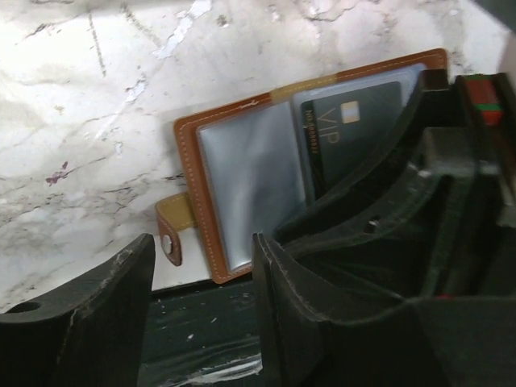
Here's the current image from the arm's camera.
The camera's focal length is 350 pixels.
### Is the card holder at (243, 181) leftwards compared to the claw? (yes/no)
no

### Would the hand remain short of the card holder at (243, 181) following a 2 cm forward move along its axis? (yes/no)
yes

